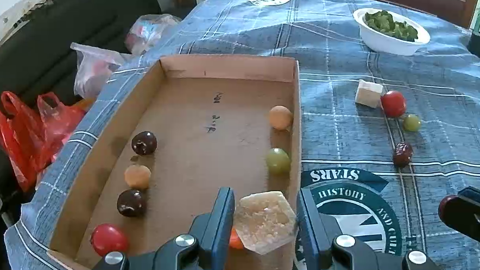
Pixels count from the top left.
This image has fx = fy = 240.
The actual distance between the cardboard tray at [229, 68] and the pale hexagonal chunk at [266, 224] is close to 25.7 cm.
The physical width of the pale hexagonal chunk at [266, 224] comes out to 2.9 cm.
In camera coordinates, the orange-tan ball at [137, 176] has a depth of 20.2 cm.
